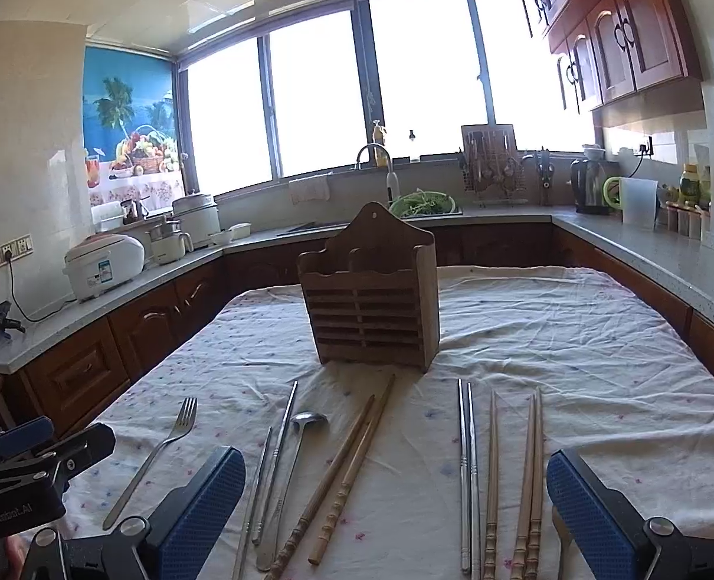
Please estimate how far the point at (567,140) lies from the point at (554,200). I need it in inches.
20.6
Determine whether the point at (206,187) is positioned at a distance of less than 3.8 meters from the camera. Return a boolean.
true
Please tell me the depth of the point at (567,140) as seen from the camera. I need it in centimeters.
171.2
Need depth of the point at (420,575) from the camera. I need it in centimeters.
16.0
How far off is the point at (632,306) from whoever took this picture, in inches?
17.6
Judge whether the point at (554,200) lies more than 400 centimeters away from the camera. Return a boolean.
false
